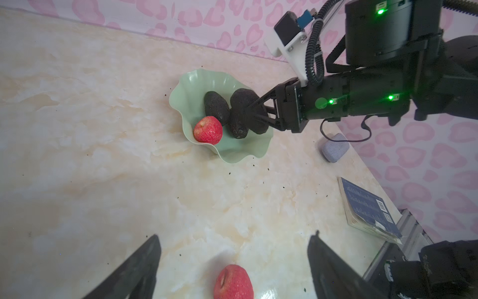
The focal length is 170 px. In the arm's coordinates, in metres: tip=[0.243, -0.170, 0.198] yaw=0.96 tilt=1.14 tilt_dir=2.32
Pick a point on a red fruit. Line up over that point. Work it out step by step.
Red fruit: at (233, 287)
Going straight down, the gripper lands at: (173, 266)
Gap right in the picture: about 0.068 m
Gap up in the picture: about -0.022 m
Picture right, in the arm's axes = (cos(yaw), sin(yaw)) = (cos(0.96), sin(0.96)) = (0.574, 0.819)
Picture up, in the arm's axes = (-sin(yaw), cos(yaw)) = (-0.819, 0.574)
Move = gap right * picture right + gap up * picture up = 0.068 * (0.574, 0.819) + (-0.022) * (-0.819, 0.574) = (0.057, 0.043) m
New position = tip + move = (0.243, -0.170) + (0.057, 0.043) = (0.300, -0.127) m
Distance to move = sqrt(0.057^2 + 0.043^2) = 0.071 m
Already lined up (within 0.02 m)? 0.071 >= 0.02, so no
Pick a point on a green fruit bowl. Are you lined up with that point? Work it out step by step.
Green fruit bowl: at (201, 81)
Going straight down, the gripper lands at: (173, 266)
Gap right in the picture: about -0.011 m (as if seen from straight overhead; perspective puts the point's pixel right of the landing spot)
Gap up in the picture: about 0.326 m
Picture right, in the arm's axes = (cos(yaw), sin(yaw)) = (cos(0.96), sin(0.96)) = (0.574, 0.819)
Picture up, in the arm's axes = (-sin(yaw), cos(yaw)) = (-0.819, 0.574)
Move = gap right * picture right + gap up * picture up = -0.011 * (0.574, 0.819) + 0.326 * (-0.819, 0.574) = (-0.273, 0.178) m
New position = tip + move = (0.243, -0.170) + (-0.273, 0.178) = (-0.030, 0.008) m
Distance to move = sqrt((-0.273)^2 + 0.178^2) = 0.326 m
Lined up (within 0.02 m)? 0.326 >= 0.02, so no
